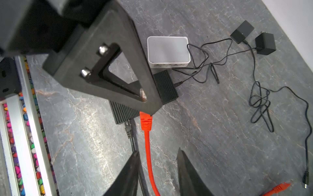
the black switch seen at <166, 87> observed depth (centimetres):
24
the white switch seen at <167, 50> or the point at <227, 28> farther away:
point at <227, 28>
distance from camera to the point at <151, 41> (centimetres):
27
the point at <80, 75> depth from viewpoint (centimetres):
8
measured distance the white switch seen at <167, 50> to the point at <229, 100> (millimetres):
193
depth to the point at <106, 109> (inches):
10
